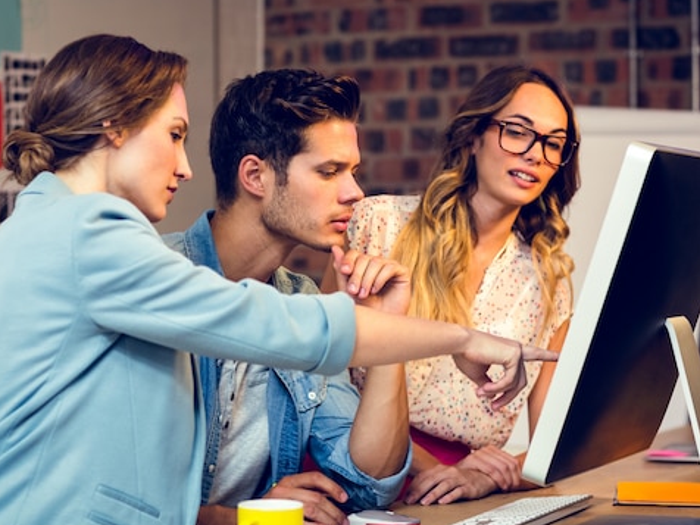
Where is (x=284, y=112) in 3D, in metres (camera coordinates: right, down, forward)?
(-0.10, -0.24, 2.18)

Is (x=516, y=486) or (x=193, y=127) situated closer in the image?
(x=516, y=486)

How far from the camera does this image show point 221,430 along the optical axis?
6.83 feet

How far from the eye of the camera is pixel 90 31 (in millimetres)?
4119

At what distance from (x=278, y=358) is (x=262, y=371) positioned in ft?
1.65

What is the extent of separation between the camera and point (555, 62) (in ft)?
15.7

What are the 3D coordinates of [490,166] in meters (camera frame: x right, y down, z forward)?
(0.28, -0.19, 2.73)

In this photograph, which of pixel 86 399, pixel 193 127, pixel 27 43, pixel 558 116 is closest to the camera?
pixel 86 399

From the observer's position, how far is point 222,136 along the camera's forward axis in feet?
7.46

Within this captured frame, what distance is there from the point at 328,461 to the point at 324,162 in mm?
472

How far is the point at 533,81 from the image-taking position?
282 cm

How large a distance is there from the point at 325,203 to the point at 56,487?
0.73 meters

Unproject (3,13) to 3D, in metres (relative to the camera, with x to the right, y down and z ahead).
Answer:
(-0.96, -0.69, 3.76)

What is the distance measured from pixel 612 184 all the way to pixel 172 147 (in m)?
2.49

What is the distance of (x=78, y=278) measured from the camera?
159 cm

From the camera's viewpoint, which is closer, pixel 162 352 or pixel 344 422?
pixel 162 352

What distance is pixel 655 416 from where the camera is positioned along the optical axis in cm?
202

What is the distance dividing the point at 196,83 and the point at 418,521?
118 inches

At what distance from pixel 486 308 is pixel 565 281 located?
7.4 inches

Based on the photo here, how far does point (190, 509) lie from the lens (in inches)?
68.4

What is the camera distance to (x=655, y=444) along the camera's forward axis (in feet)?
9.44

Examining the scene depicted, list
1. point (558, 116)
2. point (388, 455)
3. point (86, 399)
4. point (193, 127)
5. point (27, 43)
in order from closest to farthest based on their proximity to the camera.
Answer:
1. point (86, 399)
2. point (388, 455)
3. point (558, 116)
4. point (27, 43)
5. point (193, 127)

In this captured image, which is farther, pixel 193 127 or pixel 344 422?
pixel 193 127
